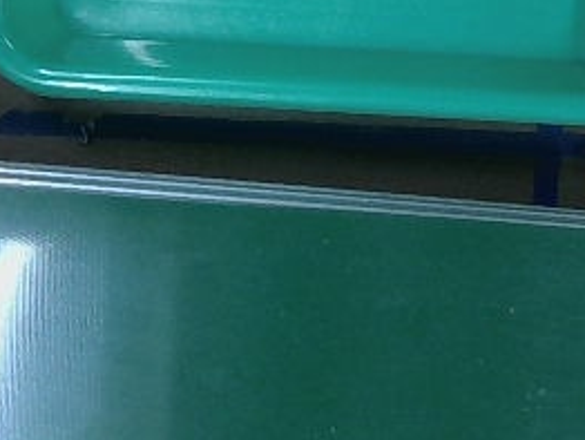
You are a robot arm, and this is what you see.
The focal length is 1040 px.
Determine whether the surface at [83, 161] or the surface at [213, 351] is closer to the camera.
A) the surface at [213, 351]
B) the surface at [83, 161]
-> A
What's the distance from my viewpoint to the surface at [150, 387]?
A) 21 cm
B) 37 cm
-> B
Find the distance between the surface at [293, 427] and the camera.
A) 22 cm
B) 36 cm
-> B
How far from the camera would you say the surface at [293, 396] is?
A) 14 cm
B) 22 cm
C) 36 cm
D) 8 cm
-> C
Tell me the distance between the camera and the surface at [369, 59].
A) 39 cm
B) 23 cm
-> A
